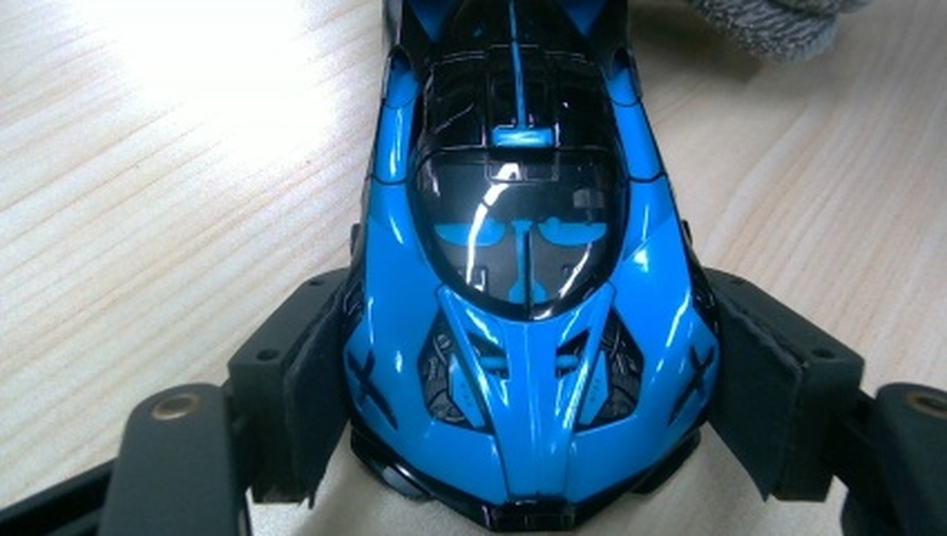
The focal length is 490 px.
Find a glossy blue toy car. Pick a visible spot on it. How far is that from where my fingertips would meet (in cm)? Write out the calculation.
Where the fingertips would meet: pixel (515, 300), depth ≈ 11.4 cm
Glossy blue toy car: pixel (530, 358), depth ≈ 7.5 cm
Forward = object depth - fingertip depth = 7.5 - 11.4 = -3.9 cm
Right of the fingertips ≈ -0.1 cm
Down from the fingertips ≈ 0.6 cm
Distance = sqrt(forward^2 + right^2 + down^2) = sqrt((-3.9)^2 + (-0.1)^2 + 0.6^2) = 3.9 cm
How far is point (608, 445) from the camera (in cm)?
7.1
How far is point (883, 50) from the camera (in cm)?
16.1
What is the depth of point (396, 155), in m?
0.09
